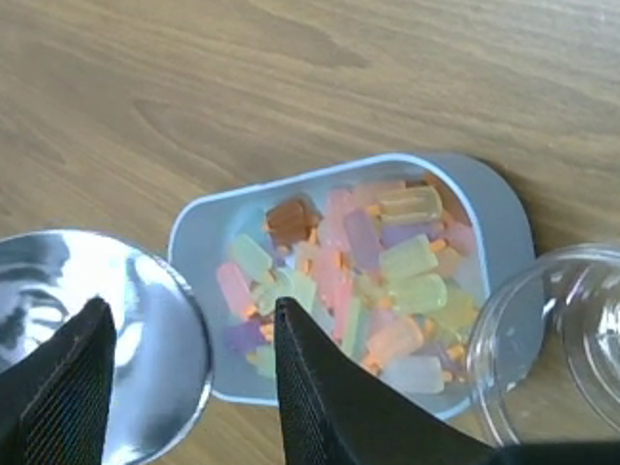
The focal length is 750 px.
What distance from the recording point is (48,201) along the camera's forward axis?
58.1cm

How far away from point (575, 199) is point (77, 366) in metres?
0.226

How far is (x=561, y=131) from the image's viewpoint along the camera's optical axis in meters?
0.289

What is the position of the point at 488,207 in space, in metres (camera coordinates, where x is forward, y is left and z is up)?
(0.279, -0.063, 0.009)

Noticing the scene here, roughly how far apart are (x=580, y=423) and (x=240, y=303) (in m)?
0.180

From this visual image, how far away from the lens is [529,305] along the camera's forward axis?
273 mm

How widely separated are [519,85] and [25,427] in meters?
0.256

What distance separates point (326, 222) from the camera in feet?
1.201

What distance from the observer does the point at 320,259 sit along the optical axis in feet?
1.202

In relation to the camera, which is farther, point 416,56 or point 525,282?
point 416,56

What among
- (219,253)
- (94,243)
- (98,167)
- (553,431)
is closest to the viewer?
(94,243)

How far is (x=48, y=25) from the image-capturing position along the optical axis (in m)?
0.554

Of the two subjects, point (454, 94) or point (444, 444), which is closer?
point (444, 444)

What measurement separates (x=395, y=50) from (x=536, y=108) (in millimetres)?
72

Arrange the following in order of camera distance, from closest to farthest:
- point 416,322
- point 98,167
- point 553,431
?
point 553,431 → point 416,322 → point 98,167

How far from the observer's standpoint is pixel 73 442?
0.342 feet

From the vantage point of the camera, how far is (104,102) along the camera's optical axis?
0.508 m

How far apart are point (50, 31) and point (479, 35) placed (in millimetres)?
368

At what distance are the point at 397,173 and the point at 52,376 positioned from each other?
252mm

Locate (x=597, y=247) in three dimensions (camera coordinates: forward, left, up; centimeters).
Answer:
(23.9, -8.6, -0.4)

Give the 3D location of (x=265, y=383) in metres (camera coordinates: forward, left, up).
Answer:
(0.384, 0.023, -0.077)

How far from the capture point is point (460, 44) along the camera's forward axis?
31.4 cm

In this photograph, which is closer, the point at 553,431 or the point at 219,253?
the point at 553,431
